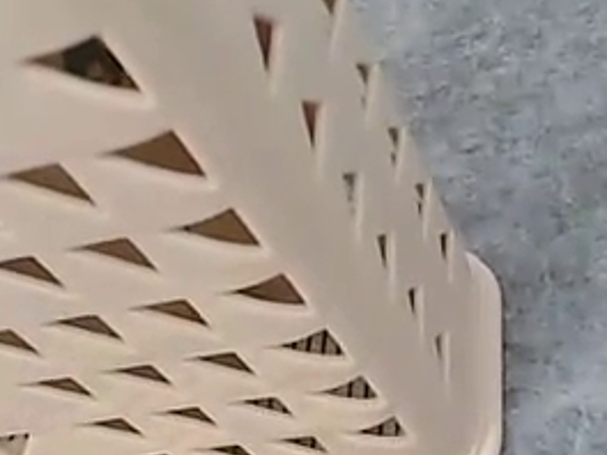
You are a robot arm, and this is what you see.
At what distance from the camera does the point at (357,400) appear? In centimetres, please. Roughly is fine. Reply in plain English. 18 cm from the camera.
depth of the point at (8,299)
In centimetres, please. Roughly is fine. Reply in plain English. Estimated at 17 cm.
Estimate the camera's range to the point at (380,194). In centimetres, please. Roughly is fine. Reply in plain English. It's about 18 cm away.
which one closer to camera, the point at (569,205) or the point at (113,118)? Reply in plain English. That would be the point at (113,118).
what's the real distance the point at (569,205) to the point at (8,299)
In centimetres, please. Roughly is fine. Reply in plain English. About 14 cm apart.
